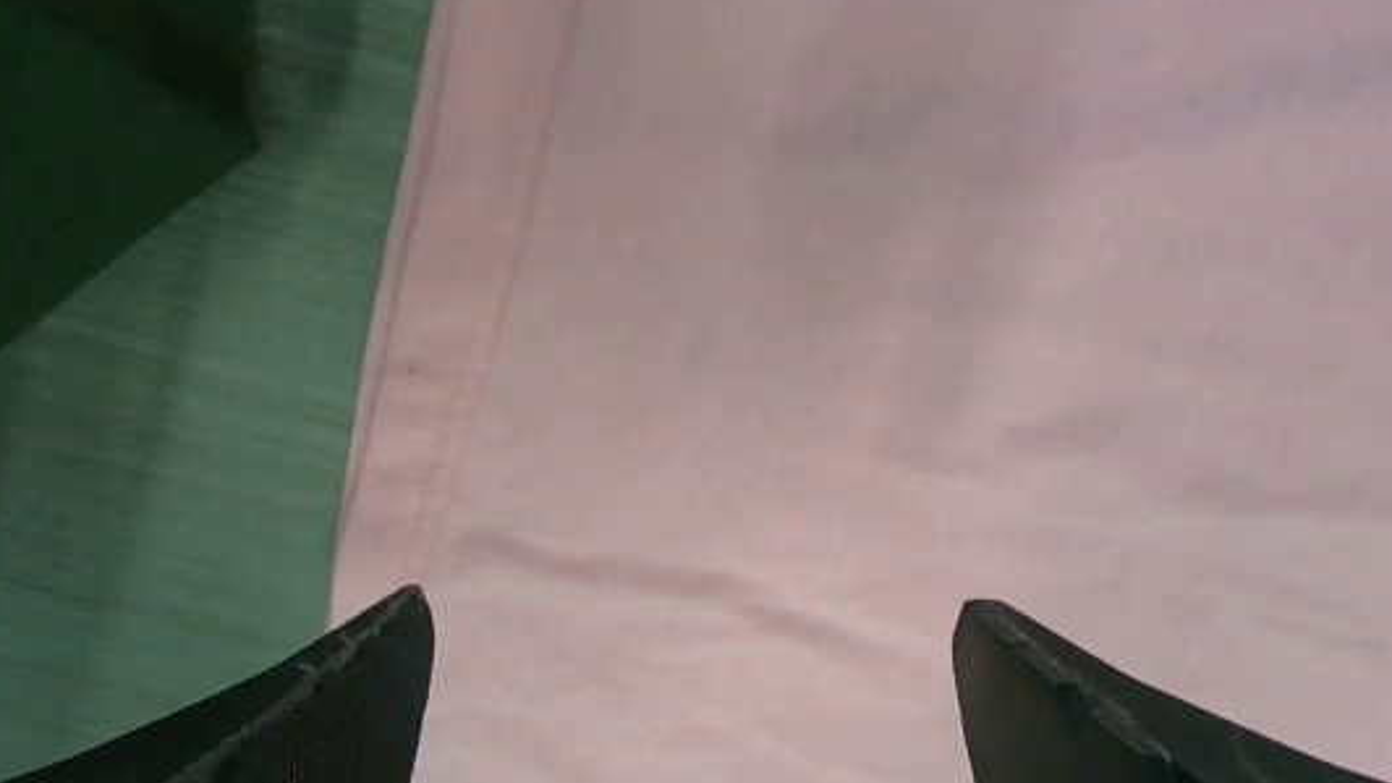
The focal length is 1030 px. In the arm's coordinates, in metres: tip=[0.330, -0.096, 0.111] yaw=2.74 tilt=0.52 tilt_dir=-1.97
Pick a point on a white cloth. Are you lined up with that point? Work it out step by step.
White cloth: pixel (893, 242)
Spot straight below the gripper: (706, 427)
Offset right in the image ≈ 0.042 m
Offset up in the image ≈ 0.043 m
Image right, in the arm's axes = (cos(yaw), sin(yaw)) = (cos(2.74), sin(2.74)) = (-0.920, 0.391)
Image up, in the arm's axes = (-sin(yaw), cos(yaw)) = (-0.391, -0.920)
Move = offset right × image right + offset up × image up = 0.042 × (-0.920, 0.391) + 0.043 × (-0.391, -0.920) = (-0.055, -0.023) m
Target = tip + move = (0.330, -0.096) + (-0.055, -0.023) = (0.275, -0.119) m
Distance to move = √((-0.055)² + (-0.023)²) = 0.060 m
Lined up (within 0.02 m)? 0.060 ≥ 0.02, so no
